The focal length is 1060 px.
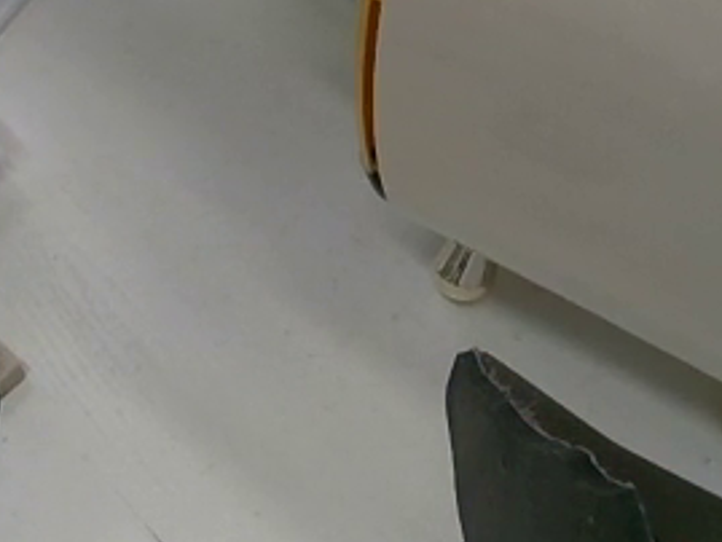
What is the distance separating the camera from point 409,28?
0.278 metres

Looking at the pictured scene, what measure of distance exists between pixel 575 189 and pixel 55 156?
11.17 inches

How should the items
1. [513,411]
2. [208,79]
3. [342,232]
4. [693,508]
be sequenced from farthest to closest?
[208,79] > [342,232] > [513,411] > [693,508]

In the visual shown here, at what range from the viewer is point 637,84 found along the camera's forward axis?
0.252 meters

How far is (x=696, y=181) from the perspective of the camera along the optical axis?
0.850 ft

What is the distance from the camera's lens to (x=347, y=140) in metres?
0.481

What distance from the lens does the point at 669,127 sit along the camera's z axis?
25.3 centimetres

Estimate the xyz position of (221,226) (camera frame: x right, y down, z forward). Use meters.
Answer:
(-0.061, -0.019, 0.456)

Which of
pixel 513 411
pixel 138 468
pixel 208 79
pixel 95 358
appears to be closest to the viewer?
pixel 513 411

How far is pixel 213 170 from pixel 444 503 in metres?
0.185

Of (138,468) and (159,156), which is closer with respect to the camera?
(138,468)

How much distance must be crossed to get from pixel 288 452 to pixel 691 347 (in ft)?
0.505

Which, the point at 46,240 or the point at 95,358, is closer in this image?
the point at 95,358

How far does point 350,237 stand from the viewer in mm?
451

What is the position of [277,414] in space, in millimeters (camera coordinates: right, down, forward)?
(-32, 55, 405)

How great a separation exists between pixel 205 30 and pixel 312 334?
187 mm

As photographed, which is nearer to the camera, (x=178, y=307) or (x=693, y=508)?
(x=693, y=508)

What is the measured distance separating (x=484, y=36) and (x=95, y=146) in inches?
10.56

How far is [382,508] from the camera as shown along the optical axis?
1.258ft

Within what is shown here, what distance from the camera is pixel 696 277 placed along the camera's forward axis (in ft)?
0.930

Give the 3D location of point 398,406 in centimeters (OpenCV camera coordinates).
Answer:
(1.4, 5.2, 40.6)

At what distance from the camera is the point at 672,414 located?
0.399 meters

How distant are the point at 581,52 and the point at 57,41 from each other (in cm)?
34.8
